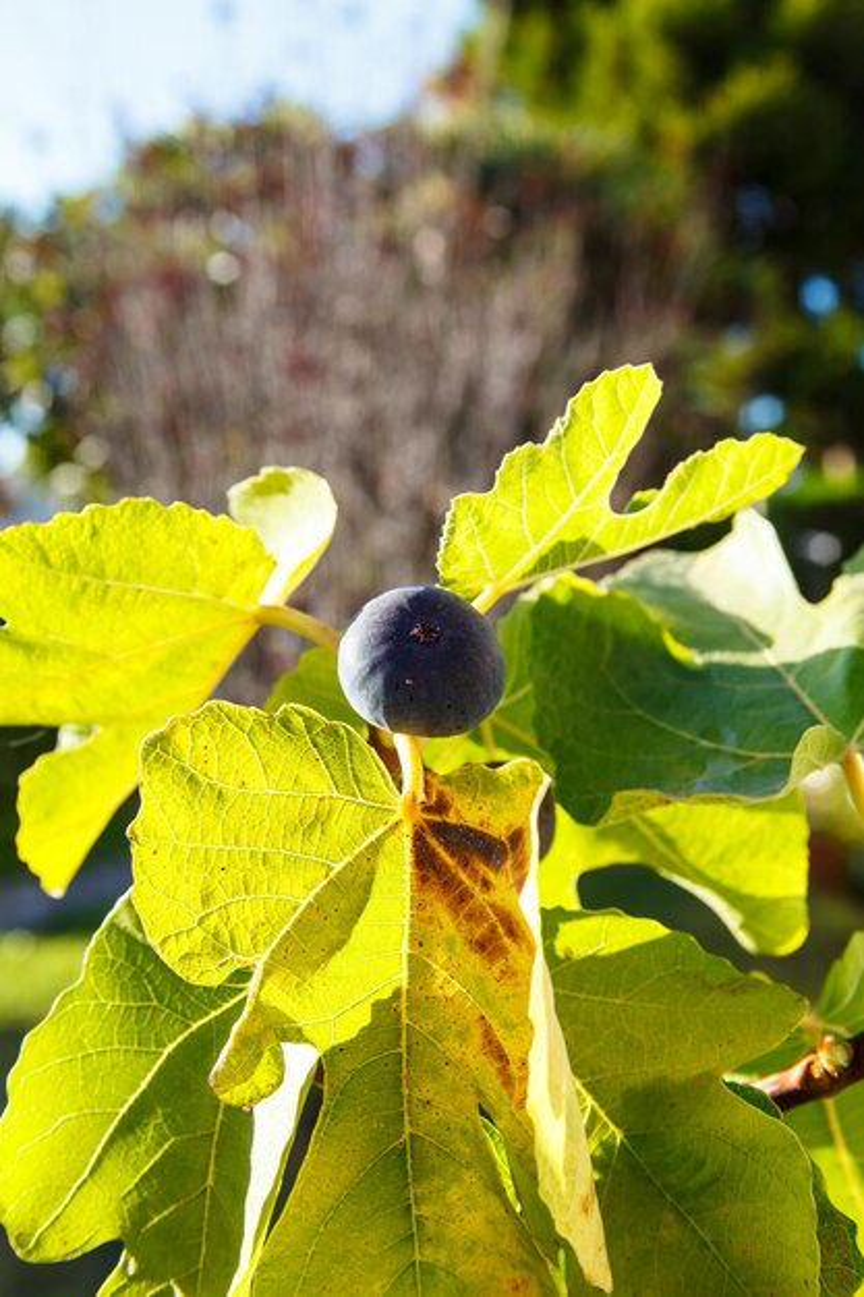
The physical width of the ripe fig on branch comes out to 4 cm.
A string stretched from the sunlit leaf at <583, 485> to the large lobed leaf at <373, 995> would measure 15 cm.
